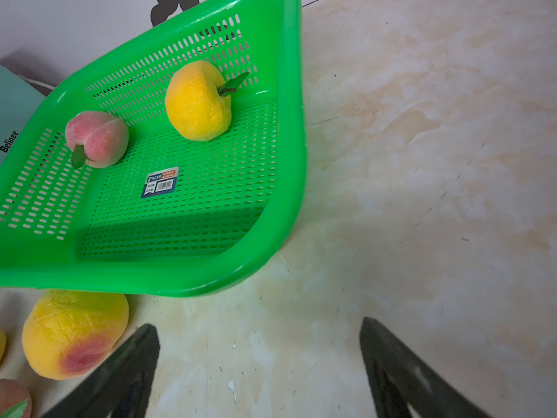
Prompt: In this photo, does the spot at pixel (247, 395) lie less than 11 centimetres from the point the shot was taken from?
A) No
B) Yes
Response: A

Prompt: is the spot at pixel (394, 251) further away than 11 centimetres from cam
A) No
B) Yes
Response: B

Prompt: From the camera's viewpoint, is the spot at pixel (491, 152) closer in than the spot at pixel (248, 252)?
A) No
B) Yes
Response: A

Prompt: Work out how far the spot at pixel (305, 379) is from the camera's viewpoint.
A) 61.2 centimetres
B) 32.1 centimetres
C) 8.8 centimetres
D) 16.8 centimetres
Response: D

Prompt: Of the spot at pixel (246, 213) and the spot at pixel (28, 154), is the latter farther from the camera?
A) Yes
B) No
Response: A

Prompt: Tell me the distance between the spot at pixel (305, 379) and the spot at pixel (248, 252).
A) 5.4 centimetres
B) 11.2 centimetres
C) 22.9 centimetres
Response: B

